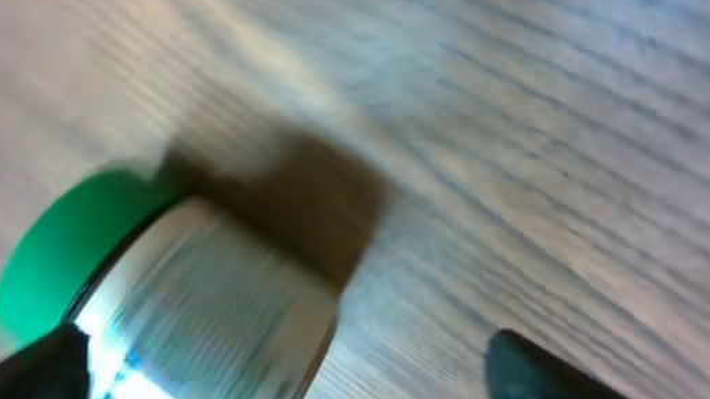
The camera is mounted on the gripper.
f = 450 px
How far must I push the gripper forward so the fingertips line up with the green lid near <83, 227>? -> about 3.5 cm
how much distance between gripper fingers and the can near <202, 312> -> about 3.1 cm
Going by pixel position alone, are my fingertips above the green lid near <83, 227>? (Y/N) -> N
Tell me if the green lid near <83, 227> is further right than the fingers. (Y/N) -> N
